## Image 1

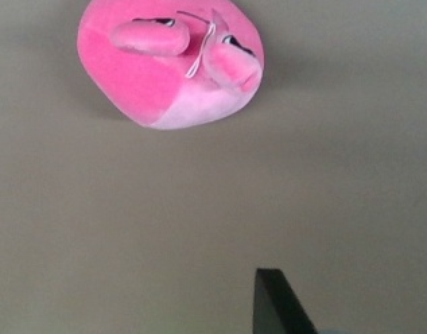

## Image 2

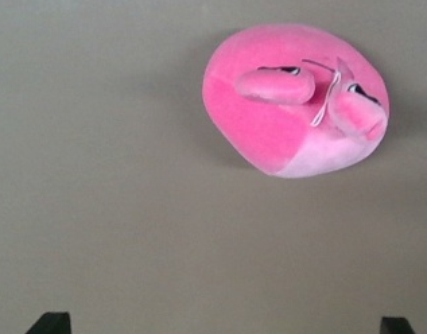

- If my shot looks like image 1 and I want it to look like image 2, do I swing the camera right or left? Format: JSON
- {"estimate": "left"}
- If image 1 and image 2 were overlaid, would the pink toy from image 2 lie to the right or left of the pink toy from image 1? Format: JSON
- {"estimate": "right"}
